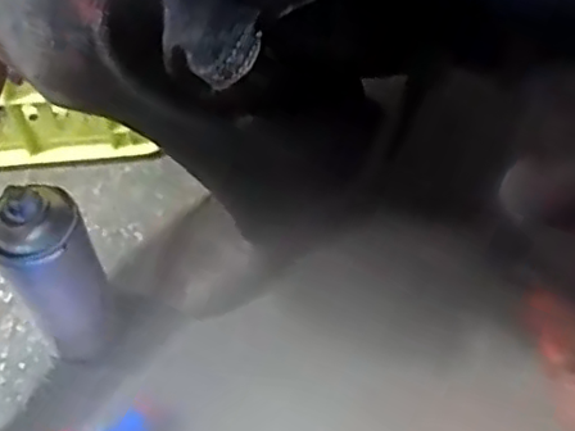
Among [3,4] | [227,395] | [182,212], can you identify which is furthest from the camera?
[182,212]

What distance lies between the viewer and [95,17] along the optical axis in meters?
0.253

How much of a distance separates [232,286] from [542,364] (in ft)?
0.824

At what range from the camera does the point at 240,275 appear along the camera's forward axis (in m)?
0.602

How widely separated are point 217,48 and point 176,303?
1.194 feet

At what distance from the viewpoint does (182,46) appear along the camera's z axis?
0.268 m

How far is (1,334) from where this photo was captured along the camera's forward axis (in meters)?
0.605

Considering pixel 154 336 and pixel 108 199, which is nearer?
pixel 154 336

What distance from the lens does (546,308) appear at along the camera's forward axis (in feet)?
1.912

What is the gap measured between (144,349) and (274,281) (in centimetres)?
11.8

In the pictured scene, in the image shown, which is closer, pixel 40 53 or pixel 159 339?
pixel 40 53

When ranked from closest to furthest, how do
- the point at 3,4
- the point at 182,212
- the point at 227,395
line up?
the point at 3,4, the point at 227,395, the point at 182,212

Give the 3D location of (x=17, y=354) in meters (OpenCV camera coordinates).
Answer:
(-0.221, 0.114, 0.596)

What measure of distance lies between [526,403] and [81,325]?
0.342 metres

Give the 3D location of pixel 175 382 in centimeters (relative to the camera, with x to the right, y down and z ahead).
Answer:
(-8.8, 13.1, 57.0)

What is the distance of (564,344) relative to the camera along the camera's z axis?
0.569 meters

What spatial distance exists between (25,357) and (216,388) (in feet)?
0.528

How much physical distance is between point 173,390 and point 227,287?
0.301 feet

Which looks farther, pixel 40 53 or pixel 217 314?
pixel 217 314

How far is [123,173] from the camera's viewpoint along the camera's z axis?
70.1cm

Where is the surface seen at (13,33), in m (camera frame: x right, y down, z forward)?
(-0.101, -0.067, 0.269)

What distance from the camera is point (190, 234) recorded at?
2.080 ft

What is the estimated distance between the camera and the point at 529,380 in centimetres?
56.7
